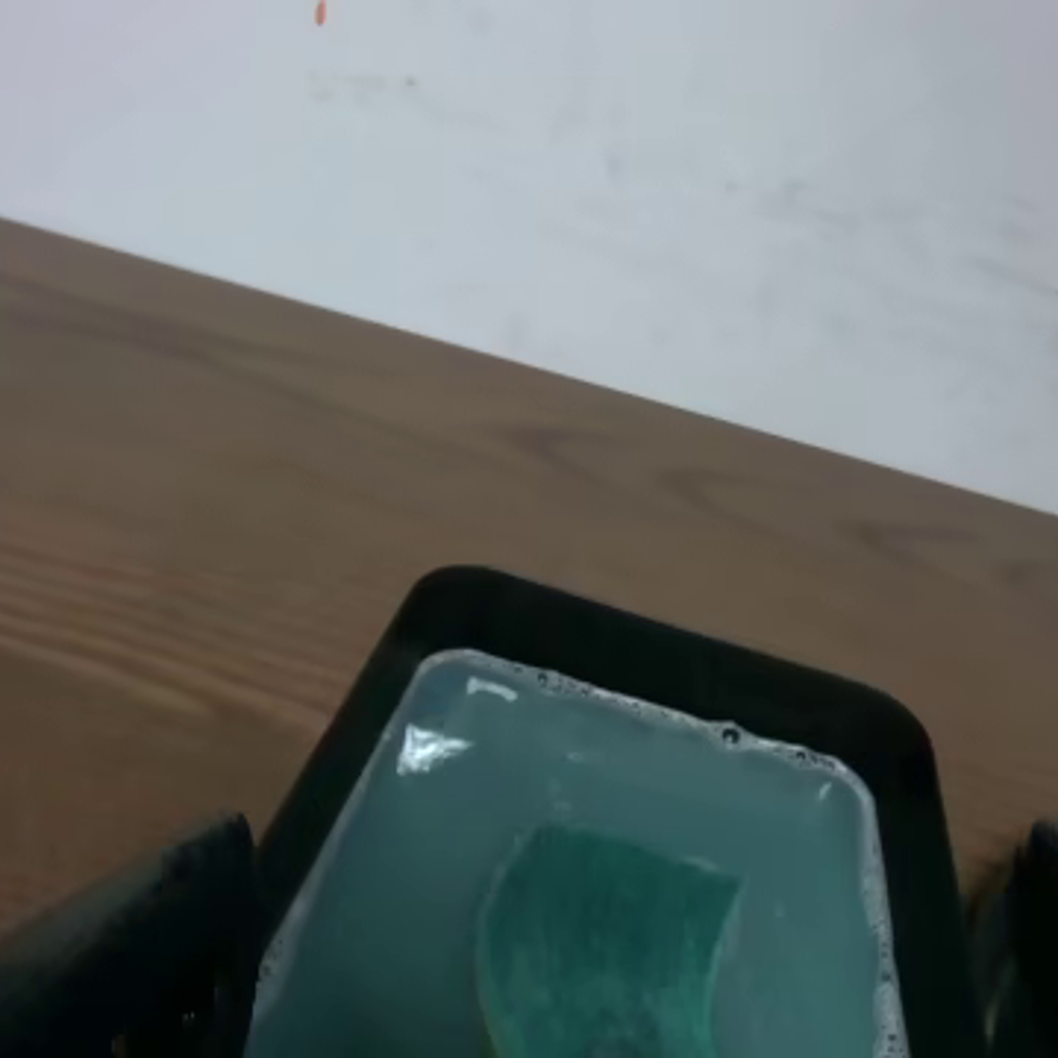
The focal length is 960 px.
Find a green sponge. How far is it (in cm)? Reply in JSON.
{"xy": [603, 912], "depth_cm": 25.2}
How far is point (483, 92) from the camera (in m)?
0.544
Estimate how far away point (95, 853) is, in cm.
26.0
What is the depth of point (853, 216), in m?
0.564
